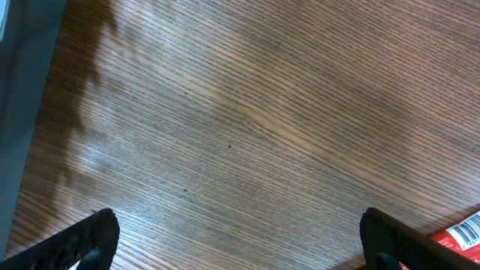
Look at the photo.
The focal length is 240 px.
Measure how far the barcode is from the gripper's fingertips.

161 millimeters

